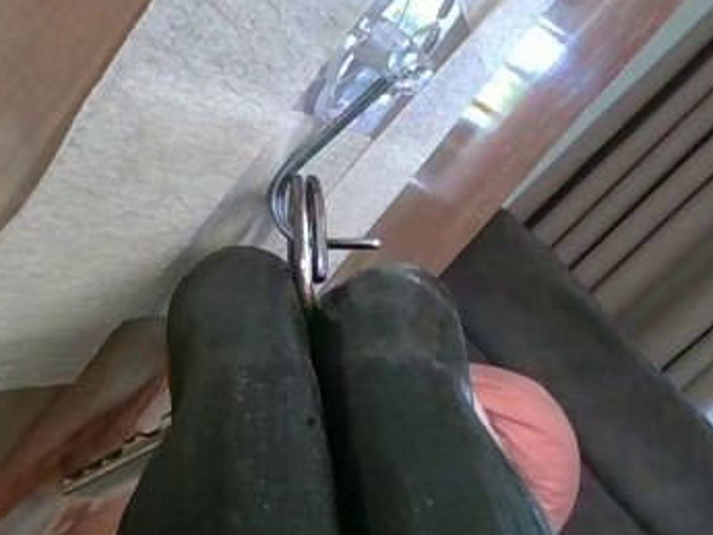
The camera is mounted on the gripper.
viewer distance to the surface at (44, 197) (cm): 7.3
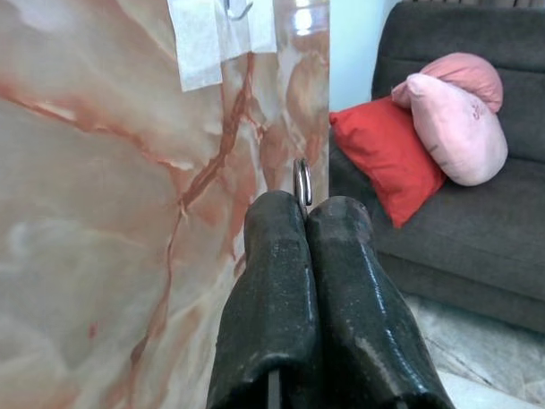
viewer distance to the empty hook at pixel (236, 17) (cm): 21.3
